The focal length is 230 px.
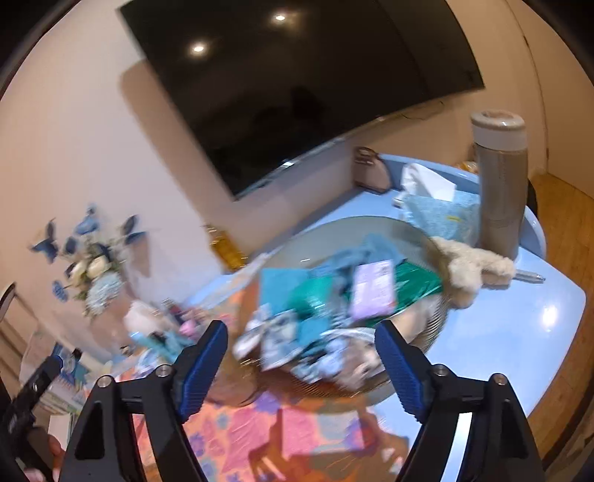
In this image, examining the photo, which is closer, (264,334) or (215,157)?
(264,334)

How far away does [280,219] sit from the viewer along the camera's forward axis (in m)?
0.553

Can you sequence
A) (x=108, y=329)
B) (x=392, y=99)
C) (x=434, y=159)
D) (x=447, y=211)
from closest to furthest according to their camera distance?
(x=447, y=211)
(x=392, y=99)
(x=108, y=329)
(x=434, y=159)

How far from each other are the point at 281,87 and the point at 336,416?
1.647 feet

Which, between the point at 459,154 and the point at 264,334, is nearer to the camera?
the point at 264,334

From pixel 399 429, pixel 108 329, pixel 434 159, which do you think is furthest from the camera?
pixel 434 159

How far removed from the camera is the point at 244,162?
1.209 ft

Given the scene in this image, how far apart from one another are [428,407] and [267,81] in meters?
0.458

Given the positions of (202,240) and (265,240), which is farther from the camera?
(265,240)

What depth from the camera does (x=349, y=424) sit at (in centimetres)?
19.5

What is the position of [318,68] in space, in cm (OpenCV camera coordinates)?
(3.5, -37.0, 31.9)

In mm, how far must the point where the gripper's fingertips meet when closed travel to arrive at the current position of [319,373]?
105

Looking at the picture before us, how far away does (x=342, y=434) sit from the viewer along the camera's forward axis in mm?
189

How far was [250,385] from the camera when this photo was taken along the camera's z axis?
0.259m

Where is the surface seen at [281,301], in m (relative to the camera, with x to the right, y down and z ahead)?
(-0.022, 0.045, 0.266)

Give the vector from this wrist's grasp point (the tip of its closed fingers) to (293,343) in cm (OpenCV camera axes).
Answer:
(-0.7, 4.2, 8.4)

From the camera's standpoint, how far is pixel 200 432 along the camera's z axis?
25.1 centimetres

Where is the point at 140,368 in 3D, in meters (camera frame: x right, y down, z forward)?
(-0.329, 0.218, 0.349)

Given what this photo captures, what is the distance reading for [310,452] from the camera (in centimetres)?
18.6

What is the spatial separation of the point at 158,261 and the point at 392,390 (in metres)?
0.543

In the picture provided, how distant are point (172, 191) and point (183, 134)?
0.421 feet

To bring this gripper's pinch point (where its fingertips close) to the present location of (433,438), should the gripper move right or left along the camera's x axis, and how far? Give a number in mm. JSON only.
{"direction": "right", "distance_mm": 36}

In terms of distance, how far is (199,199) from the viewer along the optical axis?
1.502 feet

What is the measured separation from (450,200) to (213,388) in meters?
0.417

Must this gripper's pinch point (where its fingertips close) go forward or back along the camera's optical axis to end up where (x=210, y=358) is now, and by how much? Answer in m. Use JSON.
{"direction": "back", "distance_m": 0.043}

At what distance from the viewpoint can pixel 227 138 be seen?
0.339 metres

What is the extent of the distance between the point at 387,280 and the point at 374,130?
48.5cm
